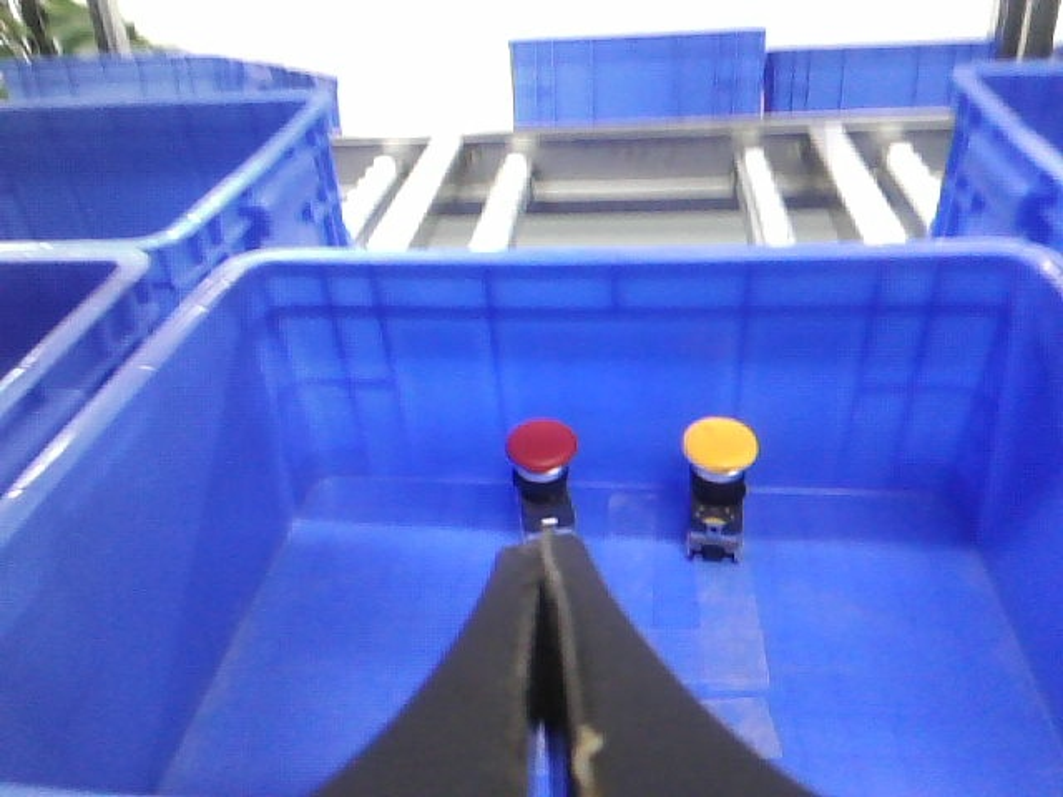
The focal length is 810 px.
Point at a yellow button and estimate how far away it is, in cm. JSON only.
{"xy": [720, 447], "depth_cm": 38.8}
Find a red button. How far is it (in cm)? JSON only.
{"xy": [542, 447], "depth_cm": 39.7}
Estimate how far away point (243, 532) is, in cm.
40.4
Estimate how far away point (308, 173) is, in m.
0.58
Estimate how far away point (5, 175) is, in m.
0.70
